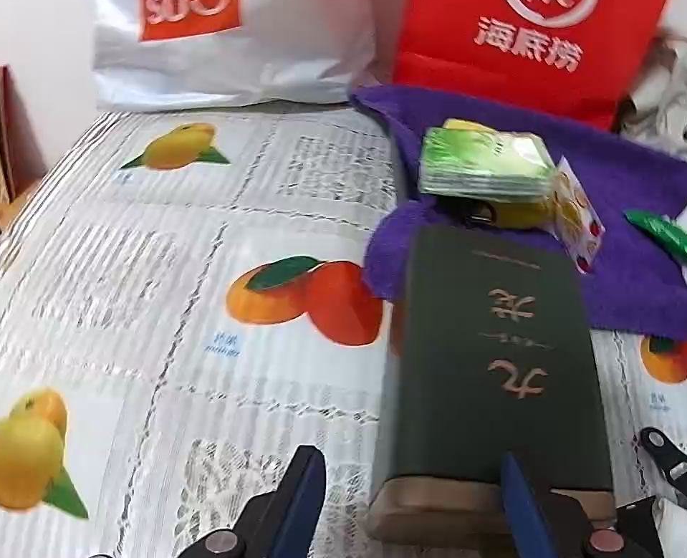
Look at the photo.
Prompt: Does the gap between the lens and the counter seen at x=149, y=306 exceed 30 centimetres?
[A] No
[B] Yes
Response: A

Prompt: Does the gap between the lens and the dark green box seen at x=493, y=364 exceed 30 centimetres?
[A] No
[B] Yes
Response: A

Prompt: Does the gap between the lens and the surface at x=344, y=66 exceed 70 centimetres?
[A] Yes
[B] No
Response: B

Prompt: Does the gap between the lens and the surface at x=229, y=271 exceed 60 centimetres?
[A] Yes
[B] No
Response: B

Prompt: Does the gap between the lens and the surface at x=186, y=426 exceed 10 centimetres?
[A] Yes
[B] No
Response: A

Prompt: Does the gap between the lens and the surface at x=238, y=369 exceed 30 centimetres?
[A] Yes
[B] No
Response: B

